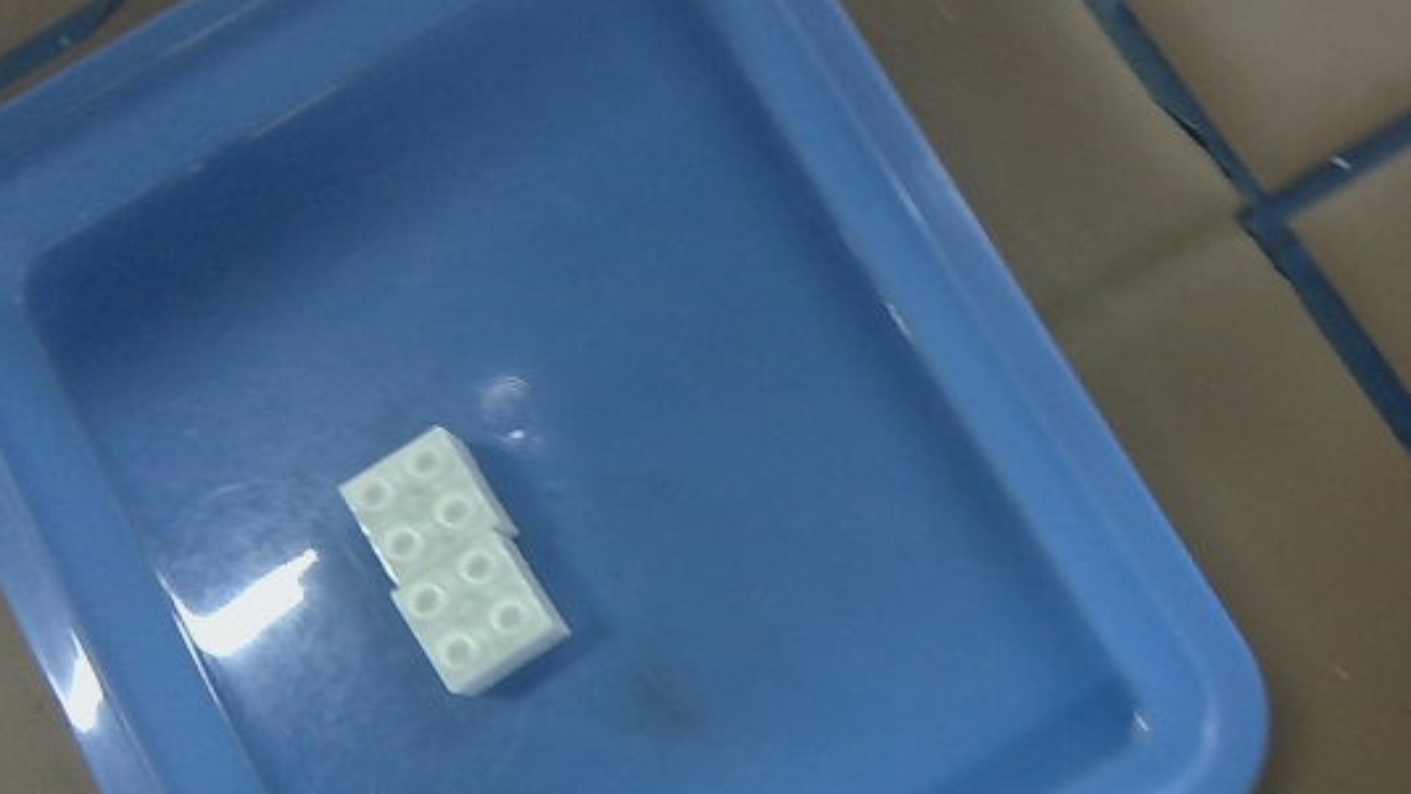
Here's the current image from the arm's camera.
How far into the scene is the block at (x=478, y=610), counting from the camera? 12.2 in.
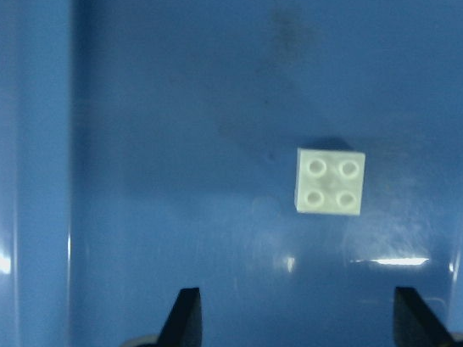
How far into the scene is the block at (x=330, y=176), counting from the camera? 8.3 in.
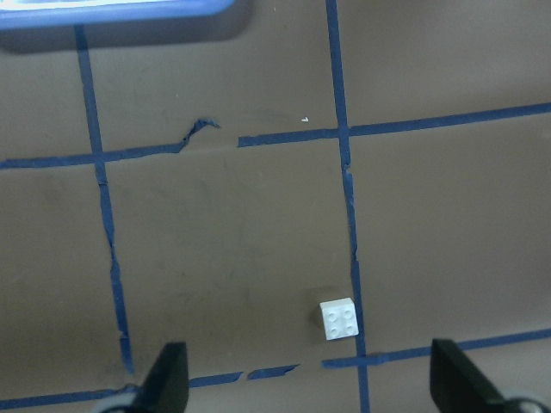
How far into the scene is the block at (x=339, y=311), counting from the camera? 15.2 in.
